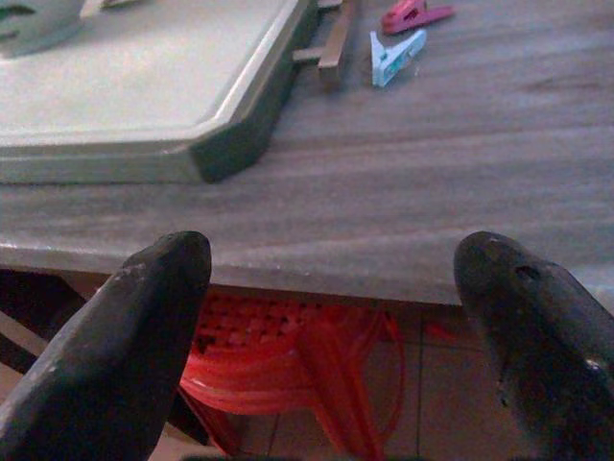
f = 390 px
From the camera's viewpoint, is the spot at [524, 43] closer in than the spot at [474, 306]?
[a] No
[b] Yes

a

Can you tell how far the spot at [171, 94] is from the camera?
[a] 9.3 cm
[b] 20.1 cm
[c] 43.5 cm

b

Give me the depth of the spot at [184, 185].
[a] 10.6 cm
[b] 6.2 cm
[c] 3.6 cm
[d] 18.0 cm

d

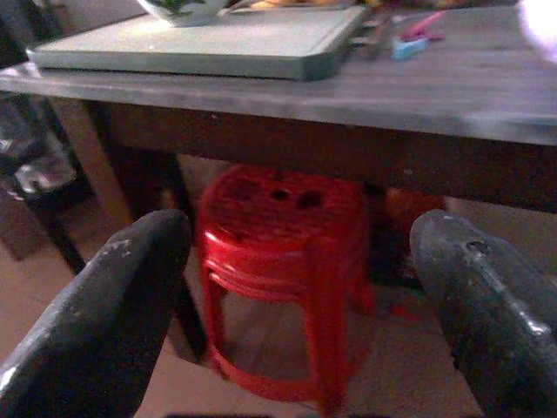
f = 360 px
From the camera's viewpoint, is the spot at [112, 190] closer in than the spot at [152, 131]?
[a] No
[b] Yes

a

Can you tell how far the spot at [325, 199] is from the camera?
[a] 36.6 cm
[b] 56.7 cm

b

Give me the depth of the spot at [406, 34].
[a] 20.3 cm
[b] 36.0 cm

b

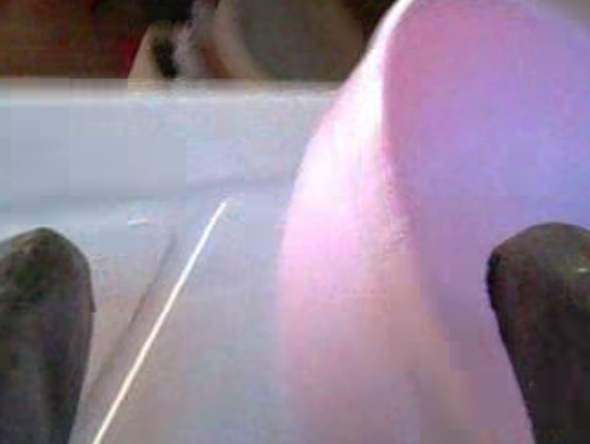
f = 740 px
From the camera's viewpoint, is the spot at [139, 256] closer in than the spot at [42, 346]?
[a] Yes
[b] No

b

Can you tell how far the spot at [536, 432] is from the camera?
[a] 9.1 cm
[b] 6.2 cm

a

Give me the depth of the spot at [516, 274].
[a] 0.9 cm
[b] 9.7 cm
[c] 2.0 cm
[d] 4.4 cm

b

